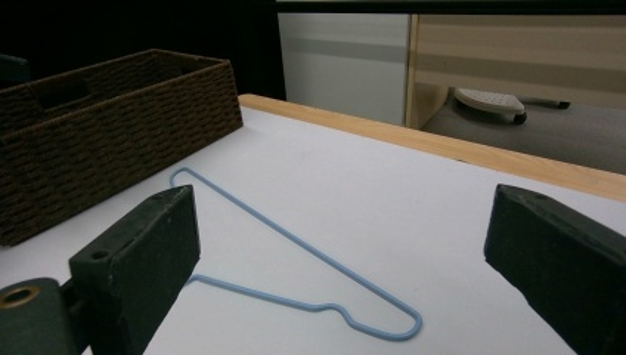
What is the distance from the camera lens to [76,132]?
386mm

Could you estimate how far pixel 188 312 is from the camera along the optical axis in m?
0.280

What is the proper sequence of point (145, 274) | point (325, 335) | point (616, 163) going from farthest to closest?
point (616, 163) → point (325, 335) → point (145, 274)

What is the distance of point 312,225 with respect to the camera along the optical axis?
0.355 meters

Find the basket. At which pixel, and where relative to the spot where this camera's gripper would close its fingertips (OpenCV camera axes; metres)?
(111, 139), offset (-0.271, -0.059, 0.305)

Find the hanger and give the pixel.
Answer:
[301, 243]

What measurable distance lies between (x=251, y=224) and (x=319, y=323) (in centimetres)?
14.6

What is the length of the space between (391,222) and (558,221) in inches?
10.77

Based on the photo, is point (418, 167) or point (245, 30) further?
point (245, 30)

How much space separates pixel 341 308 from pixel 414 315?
5.8 centimetres

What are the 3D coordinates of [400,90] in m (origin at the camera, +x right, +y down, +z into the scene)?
(0.412, -0.403, 1.479)

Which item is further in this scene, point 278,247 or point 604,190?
point 604,190

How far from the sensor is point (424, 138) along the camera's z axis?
1.662 feet

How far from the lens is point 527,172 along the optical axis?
1.323 ft

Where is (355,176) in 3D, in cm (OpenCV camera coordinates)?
(5.7, -0.2, 42.2)

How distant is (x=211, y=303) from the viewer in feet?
0.934

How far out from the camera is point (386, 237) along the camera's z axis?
1.077ft

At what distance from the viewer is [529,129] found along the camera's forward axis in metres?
1.533

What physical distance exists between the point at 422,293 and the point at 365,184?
164 millimetres
